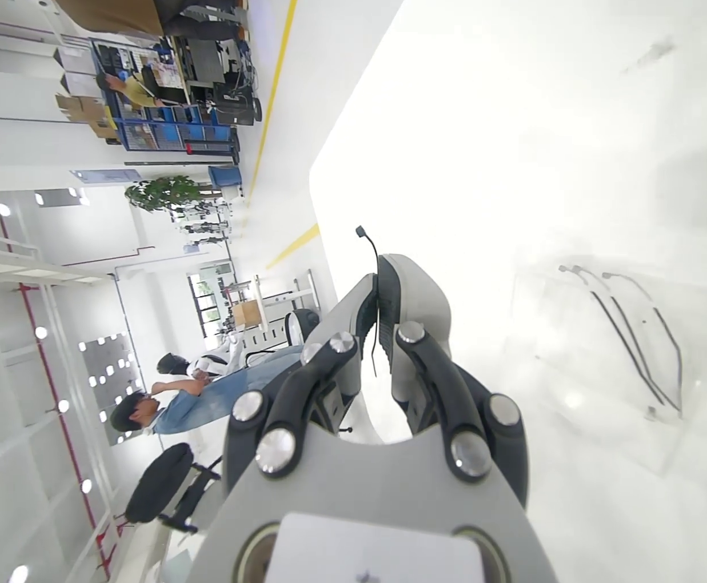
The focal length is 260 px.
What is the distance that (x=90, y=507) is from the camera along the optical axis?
488.7 cm

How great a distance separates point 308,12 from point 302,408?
2.50 metres

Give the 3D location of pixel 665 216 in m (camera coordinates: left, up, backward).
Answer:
(-0.163, 0.039, -0.116)

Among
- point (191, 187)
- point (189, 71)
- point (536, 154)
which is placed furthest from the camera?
point (191, 187)

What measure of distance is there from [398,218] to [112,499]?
7541 mm

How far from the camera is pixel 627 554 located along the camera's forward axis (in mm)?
180

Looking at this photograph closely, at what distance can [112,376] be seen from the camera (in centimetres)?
548.3

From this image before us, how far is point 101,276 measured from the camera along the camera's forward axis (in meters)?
5.55

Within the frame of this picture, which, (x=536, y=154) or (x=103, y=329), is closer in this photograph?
(x=536, y=154)

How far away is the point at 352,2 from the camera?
1.22m

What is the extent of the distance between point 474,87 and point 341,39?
1.79 meters

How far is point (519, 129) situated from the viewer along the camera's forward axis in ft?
0.53

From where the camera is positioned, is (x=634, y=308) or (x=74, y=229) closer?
(x=634, y=308)

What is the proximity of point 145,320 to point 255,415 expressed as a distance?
22.996 ft

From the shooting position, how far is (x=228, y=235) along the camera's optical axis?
5.95 metres

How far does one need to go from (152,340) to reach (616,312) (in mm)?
7020

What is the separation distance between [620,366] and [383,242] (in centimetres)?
26.3

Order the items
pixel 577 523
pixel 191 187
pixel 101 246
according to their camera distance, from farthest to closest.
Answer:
pixel 101 246, pixel 191 187, pixel 577 523

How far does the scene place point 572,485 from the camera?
204 millimetres

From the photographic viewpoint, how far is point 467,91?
0.19m

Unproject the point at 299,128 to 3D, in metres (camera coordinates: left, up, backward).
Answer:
(0.471, 1.472, -2.214)

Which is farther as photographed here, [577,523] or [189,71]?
[189,71]

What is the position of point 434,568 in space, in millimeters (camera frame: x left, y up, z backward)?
(-13, -45, -44)
